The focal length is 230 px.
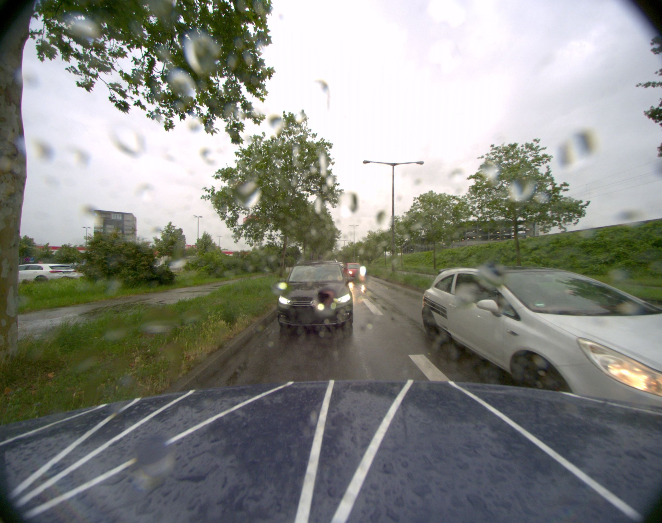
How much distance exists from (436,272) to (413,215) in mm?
8861

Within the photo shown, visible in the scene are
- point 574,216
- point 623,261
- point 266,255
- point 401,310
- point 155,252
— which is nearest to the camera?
point 401,310

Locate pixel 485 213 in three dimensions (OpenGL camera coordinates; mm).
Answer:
(13146, 4374, -19945)

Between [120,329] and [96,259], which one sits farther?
[96,259]

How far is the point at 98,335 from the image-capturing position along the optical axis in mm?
4235

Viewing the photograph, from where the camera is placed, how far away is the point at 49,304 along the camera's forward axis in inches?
352

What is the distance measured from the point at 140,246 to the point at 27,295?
5062 mm

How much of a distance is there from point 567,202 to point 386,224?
32.5 m

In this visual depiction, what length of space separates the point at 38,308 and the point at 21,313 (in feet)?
2.43

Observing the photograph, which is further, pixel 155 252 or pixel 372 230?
pixel 372 230

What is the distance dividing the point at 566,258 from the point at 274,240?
3266 centimetres

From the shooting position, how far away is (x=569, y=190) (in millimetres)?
14601

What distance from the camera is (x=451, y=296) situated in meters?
4.07

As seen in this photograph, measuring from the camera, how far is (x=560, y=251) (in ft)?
93.6

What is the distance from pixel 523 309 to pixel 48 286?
19.7 meters

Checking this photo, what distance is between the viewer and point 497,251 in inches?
1631

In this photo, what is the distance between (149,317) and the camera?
222 inches

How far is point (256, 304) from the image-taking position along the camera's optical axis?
8.58 metres

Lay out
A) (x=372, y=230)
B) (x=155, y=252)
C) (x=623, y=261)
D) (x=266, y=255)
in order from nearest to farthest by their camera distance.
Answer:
(x=155, y=252) → (x=623, y=261) → (x=266, y=255) → (x=372, y=230)

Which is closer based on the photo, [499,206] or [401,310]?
[401,310]

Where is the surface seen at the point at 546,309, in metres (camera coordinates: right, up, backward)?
(3.18, -0.68, -3.45)

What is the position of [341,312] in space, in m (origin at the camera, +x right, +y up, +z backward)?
(0.19, -1.05, -5.06)

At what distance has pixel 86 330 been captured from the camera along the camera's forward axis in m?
5.39
